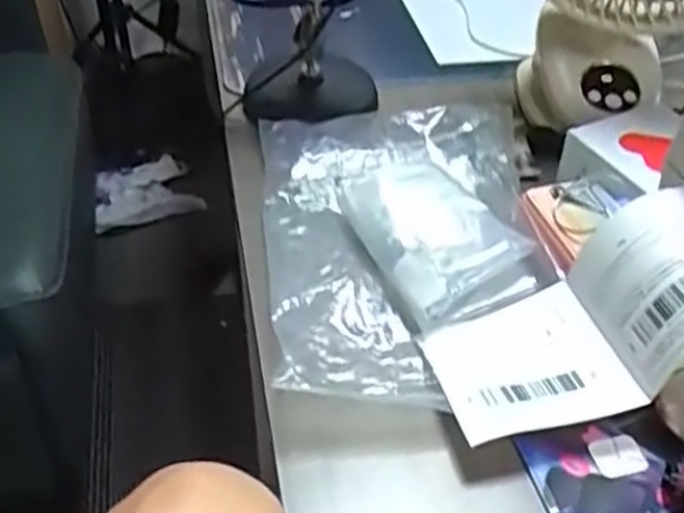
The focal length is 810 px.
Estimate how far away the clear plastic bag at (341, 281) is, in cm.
52.7
